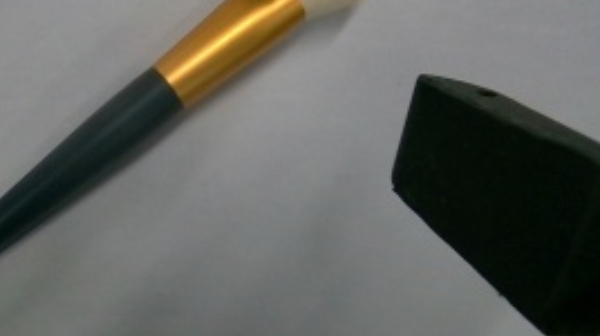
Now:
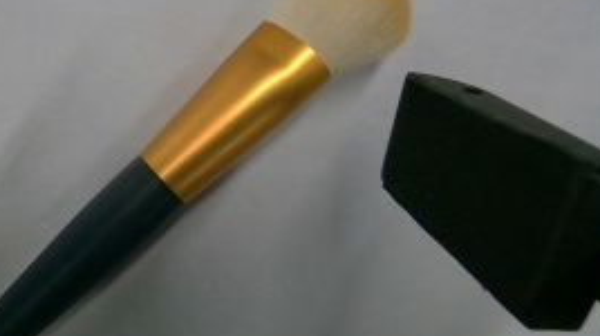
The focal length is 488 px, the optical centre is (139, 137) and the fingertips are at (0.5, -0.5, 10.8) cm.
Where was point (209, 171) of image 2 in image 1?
[208, 80]
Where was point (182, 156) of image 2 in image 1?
[187, 66]
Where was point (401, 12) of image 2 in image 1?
out of view
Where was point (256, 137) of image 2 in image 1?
[249, 55]
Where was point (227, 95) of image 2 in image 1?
[225, 21]
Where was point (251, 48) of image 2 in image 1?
out of view
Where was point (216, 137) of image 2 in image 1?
[215, 53]
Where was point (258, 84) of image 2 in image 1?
[250, 14]
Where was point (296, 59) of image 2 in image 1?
out of view
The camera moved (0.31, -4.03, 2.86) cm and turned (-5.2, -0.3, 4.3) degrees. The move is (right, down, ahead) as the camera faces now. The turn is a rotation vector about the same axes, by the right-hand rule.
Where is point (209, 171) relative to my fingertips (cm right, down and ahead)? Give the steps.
Match in image 1: (208, 80)
Lens distortion: small
With the camera's turn undone = (208, 80) rotated by (5.2, 0.3, -4.3) degrees = (205, 29)
Disparity in y = 29 - 171 = -142 px
Pixels from centre = 29 - 137 = -108 px
Depth = (focal length * move down - pixels from centre * move ahead) / disparity = (488 * (-4.03) - (-108) * 2.86) / (-142) = (-1966.64 - (-308.88)) / (-142) = -1657.76 / (-142) = 11.7 cm
Right of the camera = (x - centre x) * depth / focal length = (209 - 139) * 11.7 / 488 = 1.7 cm
Down from the camera = (y - centre y) * depth / focal length = (171 - 137) * 11.7 / 488 = 0.8 cm
Offset = (right, down, depth) - fingertips = (1.7, 0.8, 11.7) - (0.5, -0.5, 10.8) = (1.2, 1.3, 0.9) cm
Between the fingers? maybe
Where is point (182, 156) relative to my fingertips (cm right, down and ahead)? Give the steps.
Match in image 1: (187, 66)
Lens distortion: small
With the camera's turn undone = (187, 66) rotated by (5.2, 0.3, -4.3) degrees = (183, 16)
Disparity in y = 16 - 156 = -140 px
Pixels from centre = 16 - 137 = -121 px
Depth = (focal length * move down - pixels from centre * move ahead) / disparity = (488 * (-4.03) - (-121) * 2.86) / (-140) = (-1966.64 - (-346.06)) / (-140) = -1620.58 / (-140) = 11.6 cm
Right of the camera = (x - centre x) * depth / focal length = (182 - 139) * 11.6 / 488 = 1.0 cm
Down from the camera = (y - centre y) * depth / focal length = (156 - 137) * 11.6 / 488 = 0.5 cm
Offset = (right, down, depth) - fingertips = (1.0, 0.5, 11.6) - (0.5, -0.5, 10.8) = (0.5, 1.0, 0.8) cm
Between the fingers? maybe
